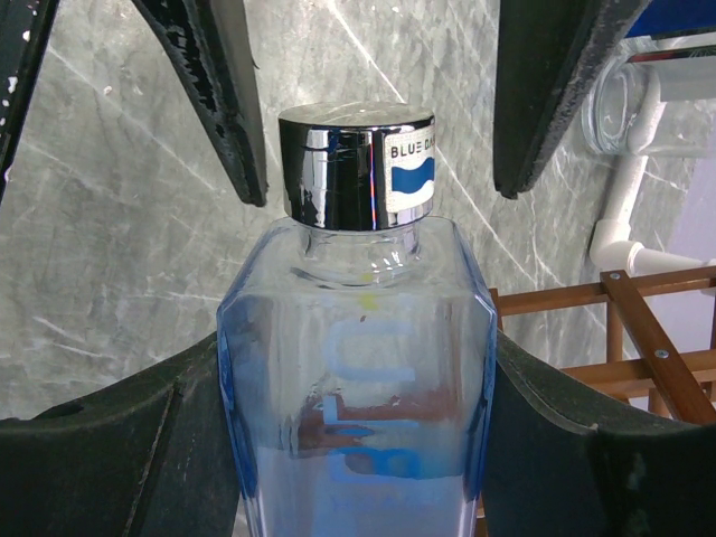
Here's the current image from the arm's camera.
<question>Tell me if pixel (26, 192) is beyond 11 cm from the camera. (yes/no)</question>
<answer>Yes</answer>
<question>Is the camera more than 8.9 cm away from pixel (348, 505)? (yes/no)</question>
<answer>Yes</answer>
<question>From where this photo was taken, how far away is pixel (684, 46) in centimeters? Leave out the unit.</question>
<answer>42.3</answer>
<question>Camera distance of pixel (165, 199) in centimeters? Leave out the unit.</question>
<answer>25.1</answer>
